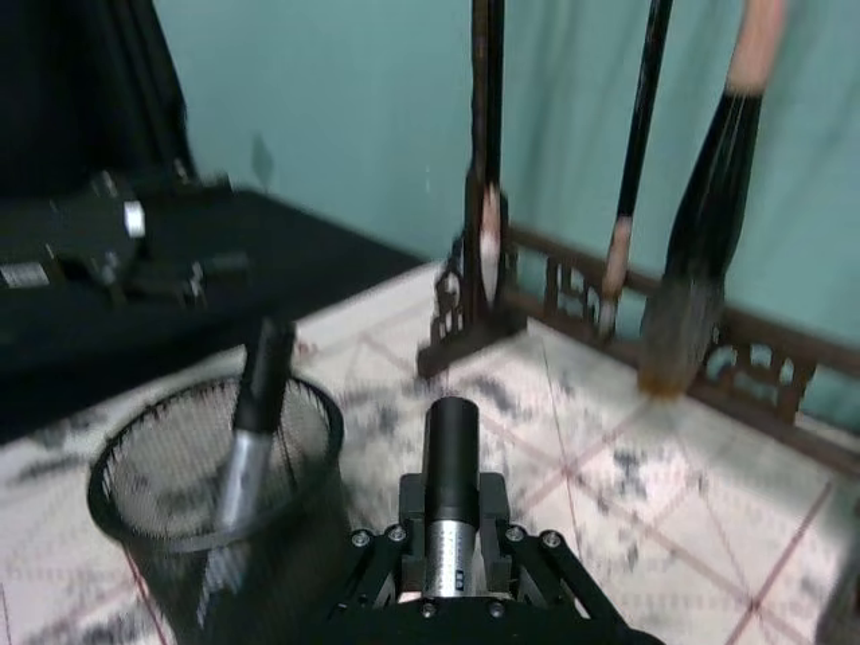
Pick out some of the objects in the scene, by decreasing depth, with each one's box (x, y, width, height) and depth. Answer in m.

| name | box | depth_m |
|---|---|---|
| calligraphy brush | [466, 0, 41, 308] | 0.312 |
| calligraphy brush | [598, 0, 75, 340] | 0.265 |
| dark wooden brush stand | [418, 218, 442, 259] | 0.241 |
| calligraphy brush | [638, 0, 148, 399] | 0.228 |
| black mesh pen holder | [87, 378, 262, 267] | 0.167 |

